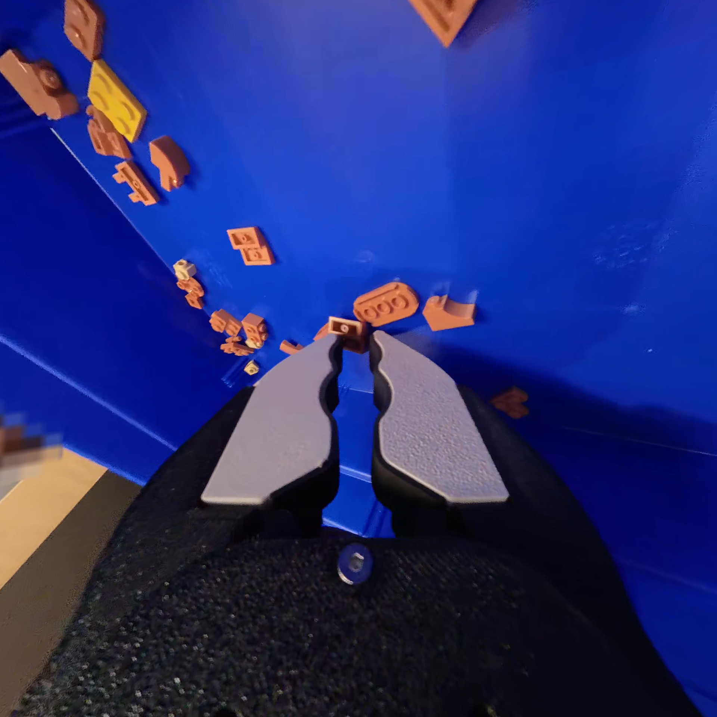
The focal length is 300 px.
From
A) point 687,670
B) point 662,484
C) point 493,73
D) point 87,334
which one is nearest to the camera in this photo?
point 493,73

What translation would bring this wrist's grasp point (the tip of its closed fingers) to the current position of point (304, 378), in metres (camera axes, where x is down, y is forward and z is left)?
(0.016, -0.046, 0.017)

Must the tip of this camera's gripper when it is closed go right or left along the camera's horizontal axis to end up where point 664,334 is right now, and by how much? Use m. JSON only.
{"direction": "right", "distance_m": 0.092}

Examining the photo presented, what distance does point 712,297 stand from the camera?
0.258ft

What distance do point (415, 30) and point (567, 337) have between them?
0.10 m

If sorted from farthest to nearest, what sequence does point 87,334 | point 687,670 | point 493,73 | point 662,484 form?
point 87,334 > point 662,484 > point 687,670 > point 493,73

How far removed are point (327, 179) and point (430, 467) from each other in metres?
0.09

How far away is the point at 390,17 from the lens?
2.49 inches

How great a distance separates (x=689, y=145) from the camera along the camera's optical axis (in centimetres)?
6.0

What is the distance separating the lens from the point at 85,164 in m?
0.14

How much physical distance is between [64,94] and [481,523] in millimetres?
189

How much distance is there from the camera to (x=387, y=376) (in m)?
0.10

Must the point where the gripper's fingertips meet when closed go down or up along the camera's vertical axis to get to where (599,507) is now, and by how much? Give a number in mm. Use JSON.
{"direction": "down", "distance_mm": 69}

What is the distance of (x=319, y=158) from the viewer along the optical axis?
0.09 meters

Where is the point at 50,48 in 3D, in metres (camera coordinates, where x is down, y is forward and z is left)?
(-0.104, 0.101, 0.103)

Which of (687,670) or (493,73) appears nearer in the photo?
(493,73)

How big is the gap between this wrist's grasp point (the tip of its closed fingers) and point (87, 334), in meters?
0.13

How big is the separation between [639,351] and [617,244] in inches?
1.62

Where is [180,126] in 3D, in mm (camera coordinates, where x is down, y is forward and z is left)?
(-80, 104, 61)

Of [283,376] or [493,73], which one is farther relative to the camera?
[283,376]

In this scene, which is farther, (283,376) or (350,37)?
(283,376)

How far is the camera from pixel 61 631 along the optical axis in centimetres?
22.5

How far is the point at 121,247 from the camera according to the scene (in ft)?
0.51

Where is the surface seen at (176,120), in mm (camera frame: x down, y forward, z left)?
(-81, 102, 62)

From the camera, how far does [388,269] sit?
11.3 centimetres

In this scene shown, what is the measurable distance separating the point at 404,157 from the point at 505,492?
88 millimetres

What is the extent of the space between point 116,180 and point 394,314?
0.14 meters
